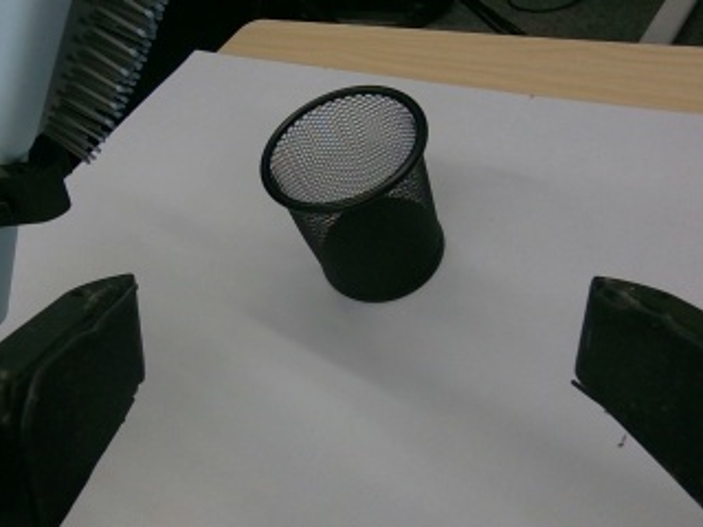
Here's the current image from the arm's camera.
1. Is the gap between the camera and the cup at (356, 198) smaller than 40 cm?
Yes.
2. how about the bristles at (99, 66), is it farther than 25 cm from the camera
No.
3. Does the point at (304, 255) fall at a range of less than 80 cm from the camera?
Yes.
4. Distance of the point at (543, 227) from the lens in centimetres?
About 30.2 cm.
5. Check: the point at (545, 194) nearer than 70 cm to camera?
Yes.
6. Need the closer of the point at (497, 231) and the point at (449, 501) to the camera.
The point at (449, 501).
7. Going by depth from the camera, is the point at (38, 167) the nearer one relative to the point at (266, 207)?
Yes.
